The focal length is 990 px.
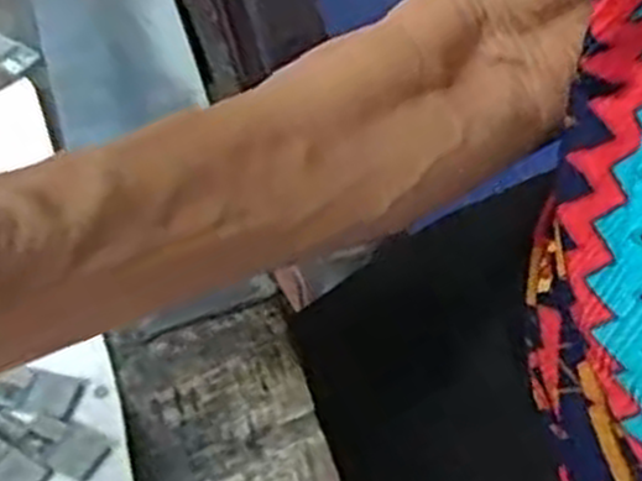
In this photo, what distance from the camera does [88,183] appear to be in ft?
0.719

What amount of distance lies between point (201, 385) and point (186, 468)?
0.091 ft

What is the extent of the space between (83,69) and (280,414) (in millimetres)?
172

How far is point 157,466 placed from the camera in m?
0.309

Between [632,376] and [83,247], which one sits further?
[632,376]

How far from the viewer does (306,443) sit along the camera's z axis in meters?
0.305

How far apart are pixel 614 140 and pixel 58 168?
0.519 ft

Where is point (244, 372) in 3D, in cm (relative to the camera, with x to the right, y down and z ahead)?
(-2.3, 4.2, 32.4)

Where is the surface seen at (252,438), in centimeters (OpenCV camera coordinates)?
(-2.0, 6.1, 31.0)

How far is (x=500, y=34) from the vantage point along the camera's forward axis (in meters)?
0.301

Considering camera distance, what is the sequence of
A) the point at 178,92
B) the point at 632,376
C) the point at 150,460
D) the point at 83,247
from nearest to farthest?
the point at 83,247 → the point at 632,376 → the point at 150,460 → the point at 178,92

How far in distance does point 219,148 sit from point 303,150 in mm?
27

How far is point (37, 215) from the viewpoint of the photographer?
0.683 ft

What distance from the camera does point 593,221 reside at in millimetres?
287

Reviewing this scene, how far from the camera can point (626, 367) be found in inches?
11.17

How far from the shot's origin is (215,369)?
327 millimetres

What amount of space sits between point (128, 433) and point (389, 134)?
0.120 m

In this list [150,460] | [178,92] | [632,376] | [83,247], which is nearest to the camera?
[83,247]

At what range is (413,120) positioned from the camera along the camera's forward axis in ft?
0.945

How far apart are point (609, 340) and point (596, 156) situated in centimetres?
5.7

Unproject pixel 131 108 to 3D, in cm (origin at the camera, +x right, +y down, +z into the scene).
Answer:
(-6.8, -4.9, 39.4)

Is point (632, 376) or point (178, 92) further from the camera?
point (178, 92)

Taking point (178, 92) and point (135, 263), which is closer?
point (135, 263)
